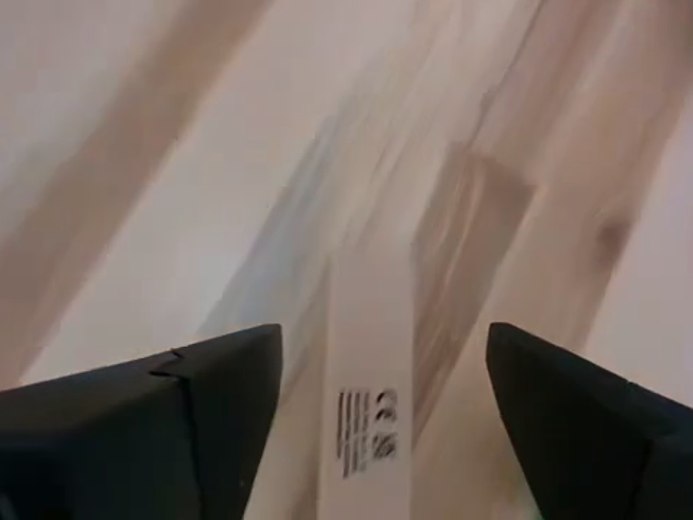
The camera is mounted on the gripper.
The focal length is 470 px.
- Depth of the point located at (373, 367) from the viewer in mm?
- 170 mm
- Give the depth of the surface at (65, 185) relative to the camera. Give it in mm.
- 166 mm
- What's the camera's distance to the surface at (571, 91) in mm?
- 200 mm
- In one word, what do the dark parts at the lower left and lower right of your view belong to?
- Gripper
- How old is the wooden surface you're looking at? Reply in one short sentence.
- I can't tell how old the wooden surface is from a photo.
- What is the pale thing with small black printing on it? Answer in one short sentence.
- It's a long, narrow, box-shaped object, but I can't tell exactly what it is.
